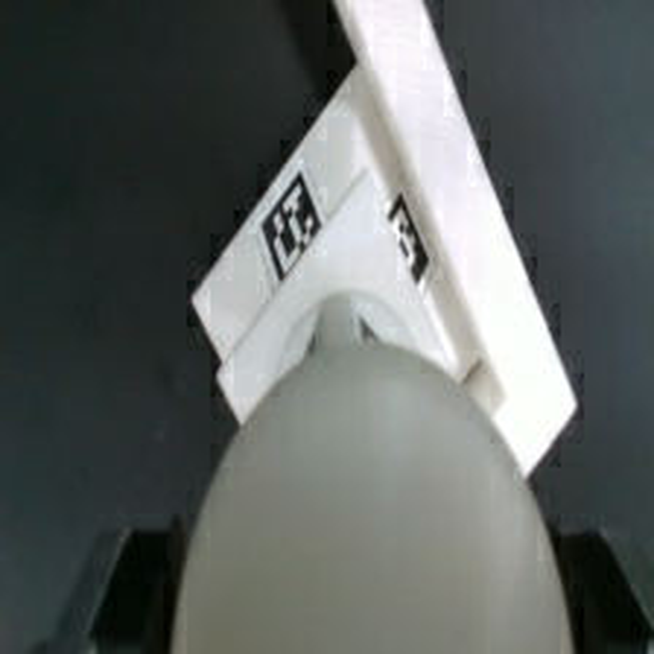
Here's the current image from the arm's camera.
the point at (24, 456) distance from lens: 20.0 cm
distance from the point at (127, 503) to the point at (62, 42): 11.0 cm
the point at (42, 366) / the point at (24, 456) distance: 2.5 cm
sensor-to-point at (199, 439) distance: 20.2 cm
the point at (127, 503) depth (from camera): 20.4 cm
